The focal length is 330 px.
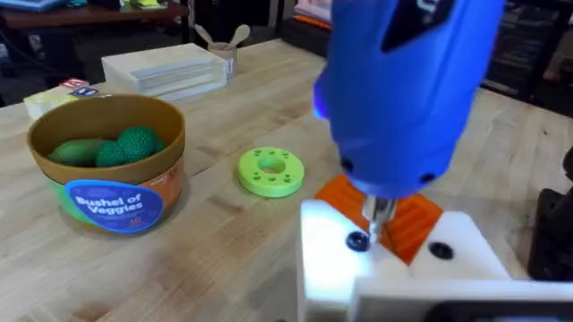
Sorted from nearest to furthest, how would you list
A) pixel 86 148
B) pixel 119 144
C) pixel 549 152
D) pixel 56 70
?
pixel 119 144, pixel 86 148, pixel 549 152, pixel 56 70

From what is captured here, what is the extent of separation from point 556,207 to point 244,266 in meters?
0.385

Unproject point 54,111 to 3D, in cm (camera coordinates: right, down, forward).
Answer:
(-23.2, -5.4, 32.9)

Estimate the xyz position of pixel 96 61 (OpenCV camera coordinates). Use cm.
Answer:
(-146.0, -80.1, 253.4)

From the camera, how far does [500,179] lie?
0.518 metres

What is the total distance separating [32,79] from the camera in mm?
2288

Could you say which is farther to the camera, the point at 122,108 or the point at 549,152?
the point at 549,152

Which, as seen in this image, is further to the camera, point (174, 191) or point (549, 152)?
point (549, 152)

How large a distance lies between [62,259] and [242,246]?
171 mm

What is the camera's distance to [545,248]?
0.379 meters

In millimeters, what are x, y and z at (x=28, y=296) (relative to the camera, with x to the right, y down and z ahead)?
(-219, 113, 279)

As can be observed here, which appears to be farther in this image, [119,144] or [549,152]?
[549,152]

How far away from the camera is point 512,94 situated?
156.7 centimetres

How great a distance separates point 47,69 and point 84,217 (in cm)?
137.4

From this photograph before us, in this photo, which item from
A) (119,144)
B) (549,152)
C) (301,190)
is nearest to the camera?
(119,144)

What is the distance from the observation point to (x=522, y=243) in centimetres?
40.9

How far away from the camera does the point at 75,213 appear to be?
31.1 cm

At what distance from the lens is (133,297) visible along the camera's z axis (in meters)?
0.290

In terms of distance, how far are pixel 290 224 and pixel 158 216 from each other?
0.147 m

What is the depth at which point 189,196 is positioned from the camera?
1.306 ft

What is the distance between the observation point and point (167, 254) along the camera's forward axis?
0.329 meters

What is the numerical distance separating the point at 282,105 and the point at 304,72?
0.197m

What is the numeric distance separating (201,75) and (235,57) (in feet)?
0.329
